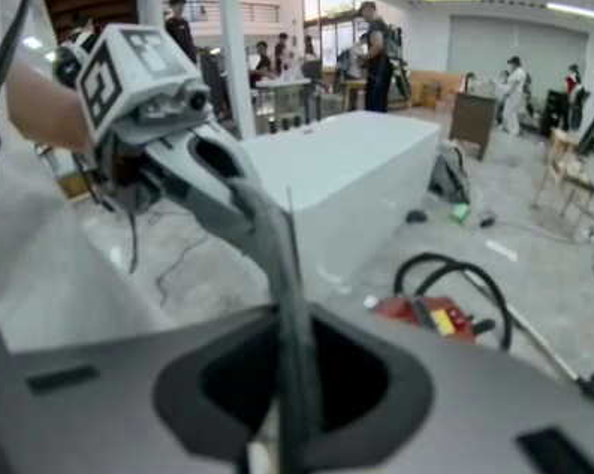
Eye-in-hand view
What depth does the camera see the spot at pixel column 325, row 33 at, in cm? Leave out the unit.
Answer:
587.9
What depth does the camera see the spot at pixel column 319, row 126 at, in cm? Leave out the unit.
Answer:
136.0
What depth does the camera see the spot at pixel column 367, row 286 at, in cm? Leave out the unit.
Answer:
109.8
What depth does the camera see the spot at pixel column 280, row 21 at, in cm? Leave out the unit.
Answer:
646.1
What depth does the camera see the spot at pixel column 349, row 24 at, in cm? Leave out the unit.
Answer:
524.3
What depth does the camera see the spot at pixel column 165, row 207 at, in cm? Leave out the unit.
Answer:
171.4
